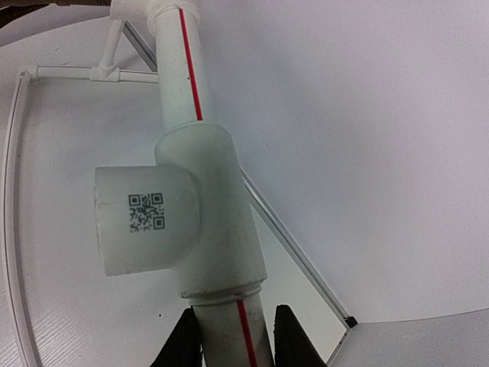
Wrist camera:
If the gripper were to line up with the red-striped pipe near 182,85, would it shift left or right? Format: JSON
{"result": "left"}
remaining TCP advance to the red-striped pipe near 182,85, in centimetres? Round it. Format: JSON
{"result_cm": 6}
